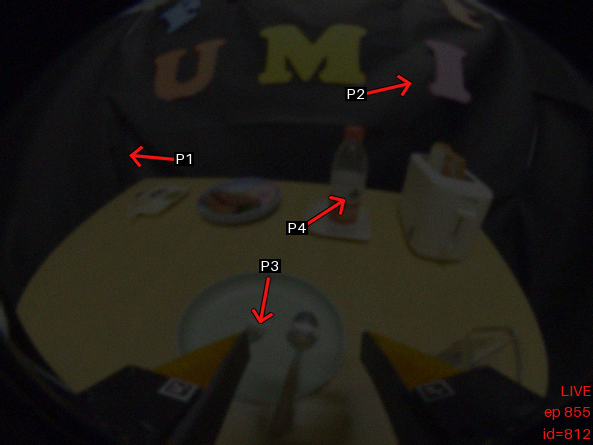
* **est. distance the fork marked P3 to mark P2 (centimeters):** 82
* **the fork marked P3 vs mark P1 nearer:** fork marked P3
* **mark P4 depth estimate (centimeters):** 37
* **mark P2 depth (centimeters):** 52
